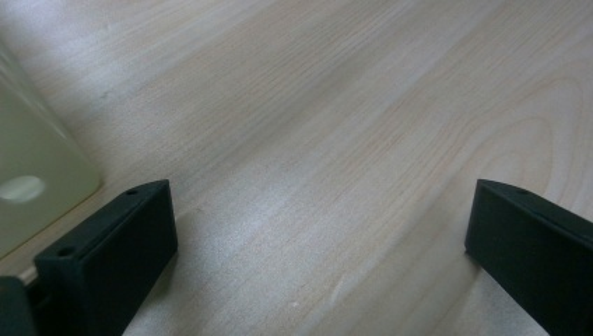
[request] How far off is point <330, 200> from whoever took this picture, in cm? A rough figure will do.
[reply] 10 centimetres
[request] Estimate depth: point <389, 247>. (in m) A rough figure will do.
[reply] 0.10 metres
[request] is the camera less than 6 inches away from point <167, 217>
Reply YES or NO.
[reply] YES
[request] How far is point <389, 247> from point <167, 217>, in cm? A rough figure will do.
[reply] 7 centimetres
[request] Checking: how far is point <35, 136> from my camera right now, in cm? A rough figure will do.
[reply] 8 centimetres
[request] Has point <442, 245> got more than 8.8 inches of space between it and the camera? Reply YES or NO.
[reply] NO
